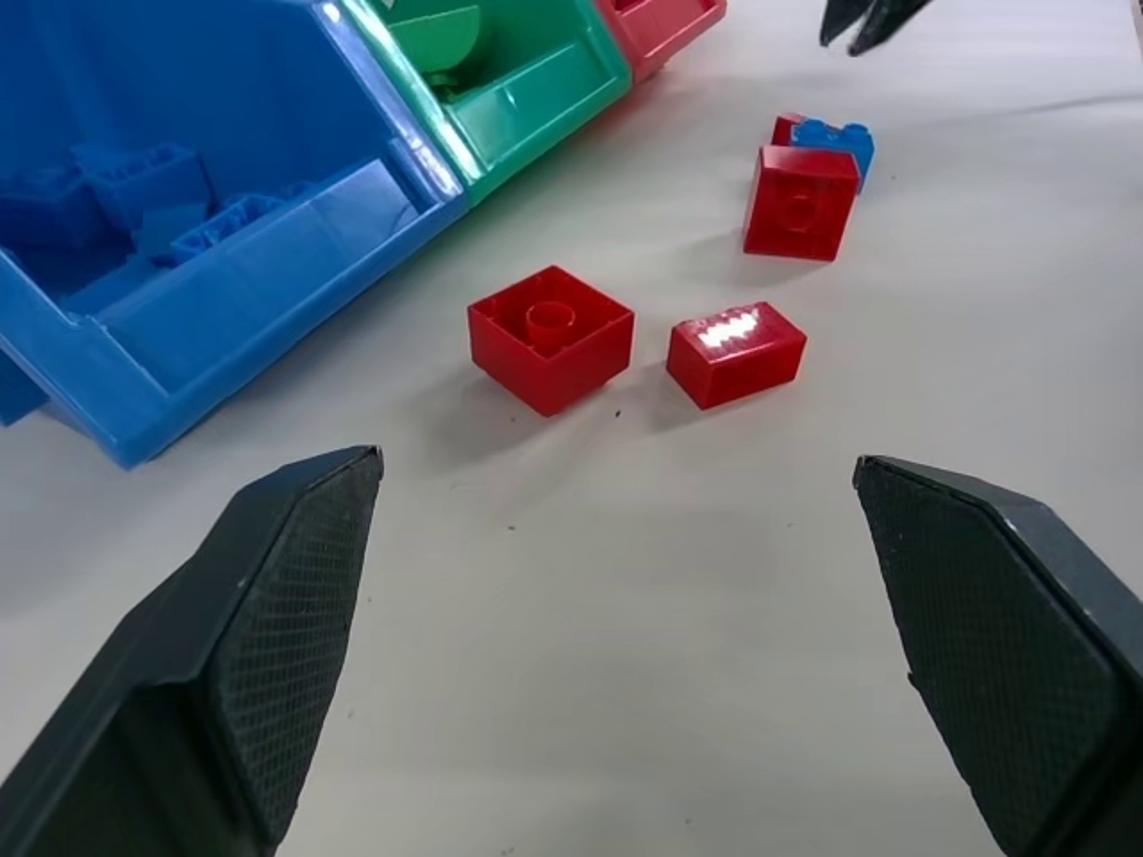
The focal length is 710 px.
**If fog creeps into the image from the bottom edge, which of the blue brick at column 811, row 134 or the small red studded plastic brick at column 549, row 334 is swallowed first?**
the small red studded plastic brick

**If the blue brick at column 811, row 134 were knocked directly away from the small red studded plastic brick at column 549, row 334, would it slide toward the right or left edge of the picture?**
right

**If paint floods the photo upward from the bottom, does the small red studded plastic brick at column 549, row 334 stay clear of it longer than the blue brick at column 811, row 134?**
no

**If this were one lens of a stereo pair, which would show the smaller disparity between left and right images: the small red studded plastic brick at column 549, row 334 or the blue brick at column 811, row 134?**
the blue brick

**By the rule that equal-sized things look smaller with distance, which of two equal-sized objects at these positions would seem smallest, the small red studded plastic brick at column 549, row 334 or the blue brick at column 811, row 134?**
the blue brick

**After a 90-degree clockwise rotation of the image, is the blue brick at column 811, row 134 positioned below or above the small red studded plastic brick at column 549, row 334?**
below

